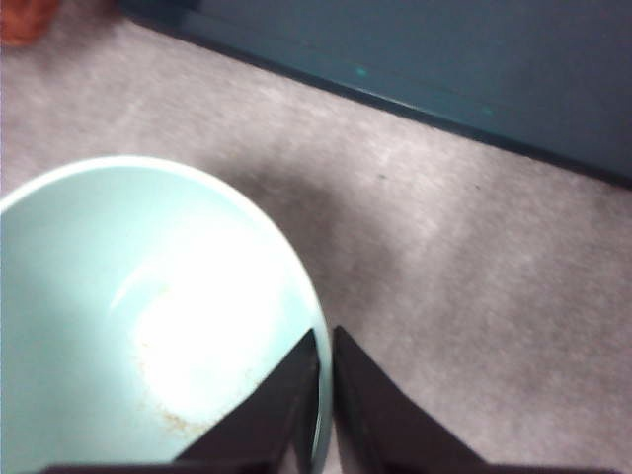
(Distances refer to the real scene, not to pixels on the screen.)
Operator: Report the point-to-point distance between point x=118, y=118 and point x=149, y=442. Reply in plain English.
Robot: A string stretched from point x=118, y=118 to point x=149, y=442 would measure 5.1 inches.
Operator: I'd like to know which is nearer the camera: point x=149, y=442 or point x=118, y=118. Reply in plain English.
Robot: Between point x=149, y=442 and point x=118, y=118, the lens is nearest to point x=149, y=442.
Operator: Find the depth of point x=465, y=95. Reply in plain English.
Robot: The distance from the camera to point x=465, y=95 is 6.5 inches.
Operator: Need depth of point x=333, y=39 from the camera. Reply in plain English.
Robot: Measured from the camera, point x=333, y=39 is 7.0 inches away.
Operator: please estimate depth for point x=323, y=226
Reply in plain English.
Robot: Relative to the camera, point x=323, y=226 sits at a depth of 6.6 inches.
